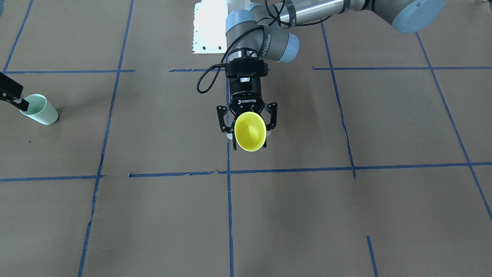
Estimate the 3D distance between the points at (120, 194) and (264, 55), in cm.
57.7
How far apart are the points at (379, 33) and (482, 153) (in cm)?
58.9
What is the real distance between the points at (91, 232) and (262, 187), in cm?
50.5
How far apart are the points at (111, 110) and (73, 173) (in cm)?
23.4
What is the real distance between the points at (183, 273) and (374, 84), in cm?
91.8
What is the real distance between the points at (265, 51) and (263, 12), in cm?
15.7
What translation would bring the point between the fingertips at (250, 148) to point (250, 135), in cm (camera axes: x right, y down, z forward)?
0.1, -2.9, -4.1
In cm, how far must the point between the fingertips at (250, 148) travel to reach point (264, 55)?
24.6
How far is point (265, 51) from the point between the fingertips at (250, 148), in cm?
24.9
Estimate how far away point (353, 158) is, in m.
0.877
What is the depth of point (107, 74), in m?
0.964
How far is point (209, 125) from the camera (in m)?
0.900
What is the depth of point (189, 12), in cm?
111.4
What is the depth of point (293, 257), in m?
0.743
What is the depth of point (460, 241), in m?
0.781
